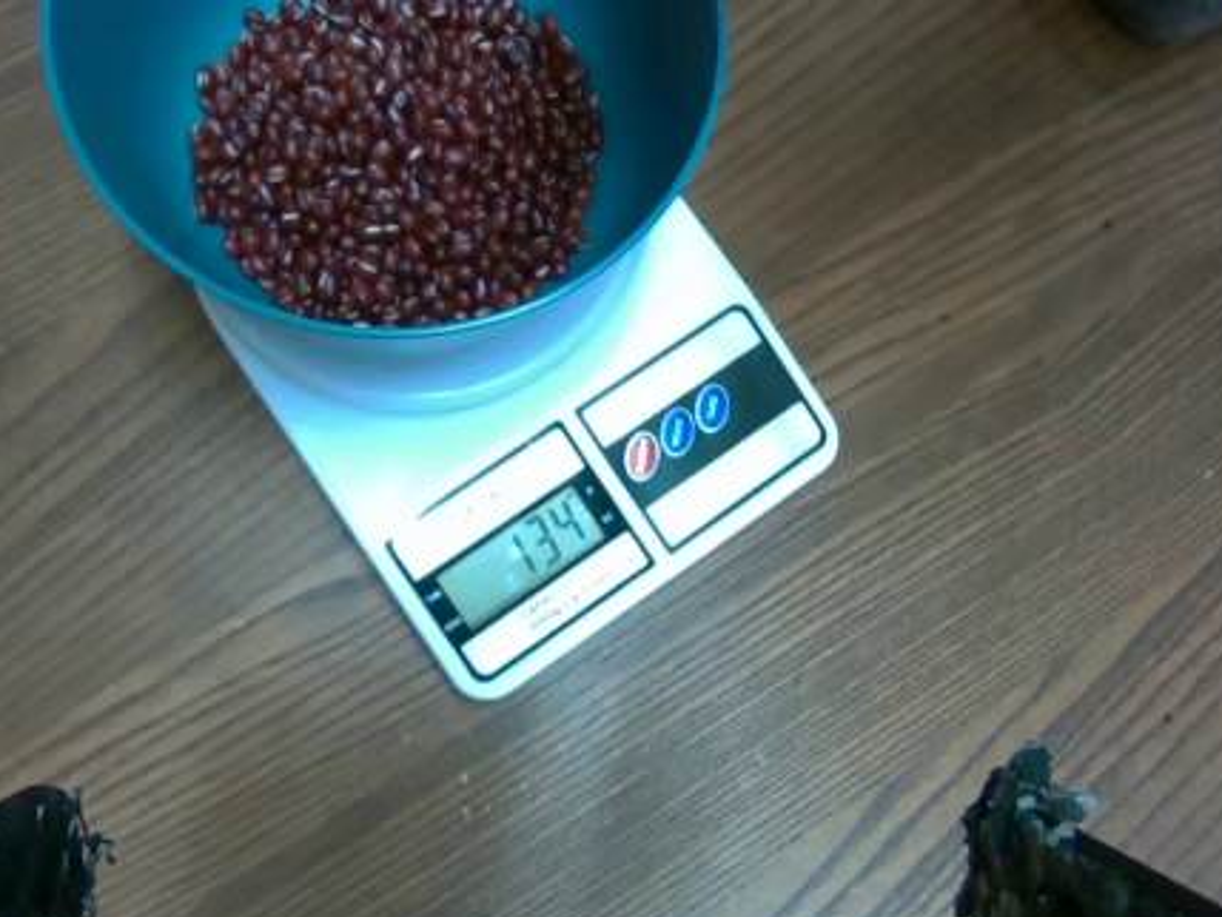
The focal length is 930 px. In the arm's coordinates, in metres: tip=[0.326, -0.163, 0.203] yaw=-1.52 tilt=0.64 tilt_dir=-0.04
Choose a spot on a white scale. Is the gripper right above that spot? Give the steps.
White scale: at (545, 457)
Spot straight below the gripper: (491, 735)
Error right in the image ≈ 0.014 m
Error up in the image ≈ 0.087 m
Image right, in the arm's axes = (cos(yaw), sin(yaw)) = (cos(-1.52), sin(-1.52)) = (0.051, -0.999)
Image up, in the arm's axes = (-sin(yaw), cos(yaw)) = (0.999, 0.051)
Move = error right * image right + error up * image up = 0.014 * (0.051, -0.999) + 0.087 * (0.999, 0.051) = (0.088, -0.010) m
Target = tip + move = (0.326, -0.163) + (0.088, -0.010) = (0.414, -0.173) m
Length of the move = sqrt(0.088^2 + (-0.010)^2) = 0.089 m
Lined up (within 0.02 m)? 0.089 >= 0.02, so no
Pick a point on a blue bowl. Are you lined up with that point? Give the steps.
Blue bowl: at (126, 46)
Spot straight below the gripper: (491, 735)
Error right in the image ≈ -0.103 m
Error up in the image ≈ 0.181 m
Image right, in the arm's axes = (cos(yaw), sin(yaw)) = (cos(-1.52), sin(-1.52)) = (0.051, -0.999)
Image up, in the arm's axes = (-sin(yaw), cos(yaw)) = (0.999, 0.051)
Move = error right * image right + error up * image up = -0.103 * (0.051, -0.999) + 0.181 * (0.999, 0.051) = (0.176, 0.112) m
Target = tip + move = (0.326, -0.163) + (0.176, 0.112) = (0.502, -0.051) m
Length of the move = sqrt(0.176^2 + 0.112^2) = 0.209 m
Lined up (within 0.02 m)? 0.209 >= 0.02, so no
